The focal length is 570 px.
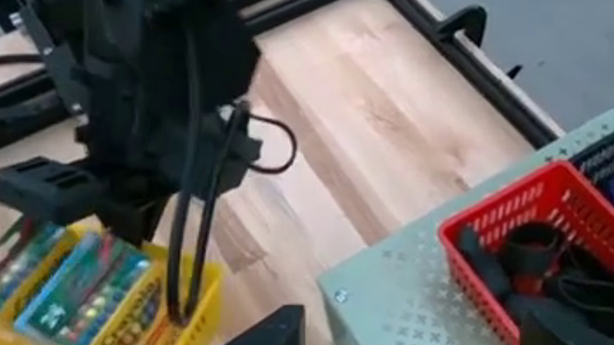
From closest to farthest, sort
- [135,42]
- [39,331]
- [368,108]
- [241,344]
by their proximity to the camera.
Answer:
[241,344] → [135,42] → [39,331] → [368,108]

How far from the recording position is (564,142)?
1.526ft

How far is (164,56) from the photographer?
0.301 metres

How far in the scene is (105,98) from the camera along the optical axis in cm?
36.9

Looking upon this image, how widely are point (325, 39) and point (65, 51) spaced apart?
0.315 m

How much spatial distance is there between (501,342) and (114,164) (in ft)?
0.933

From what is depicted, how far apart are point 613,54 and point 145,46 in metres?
1.974

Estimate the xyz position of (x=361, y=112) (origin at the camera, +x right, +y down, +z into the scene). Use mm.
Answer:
(67, -70, 681)

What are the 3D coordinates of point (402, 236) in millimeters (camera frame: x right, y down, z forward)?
(73, 49, 427)

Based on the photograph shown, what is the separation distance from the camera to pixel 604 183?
43.1 cm

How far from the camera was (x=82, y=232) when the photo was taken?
0.412 metres

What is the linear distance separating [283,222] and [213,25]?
328 mm

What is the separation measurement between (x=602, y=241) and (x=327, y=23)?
503 millimetres

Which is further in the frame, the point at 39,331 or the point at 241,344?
the point at 39,331

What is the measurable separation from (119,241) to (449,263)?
230mm

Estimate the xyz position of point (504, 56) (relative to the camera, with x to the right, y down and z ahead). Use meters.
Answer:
(0.672, -0.390, 1.908)

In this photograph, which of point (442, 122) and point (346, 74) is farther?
point (346, 74)

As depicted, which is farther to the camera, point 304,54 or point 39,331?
point 304,54

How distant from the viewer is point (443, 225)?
1.177 ft

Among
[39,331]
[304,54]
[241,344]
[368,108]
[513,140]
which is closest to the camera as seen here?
[241,344]

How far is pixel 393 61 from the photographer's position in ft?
2.379

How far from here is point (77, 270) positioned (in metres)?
0.385

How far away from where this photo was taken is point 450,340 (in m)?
0.375
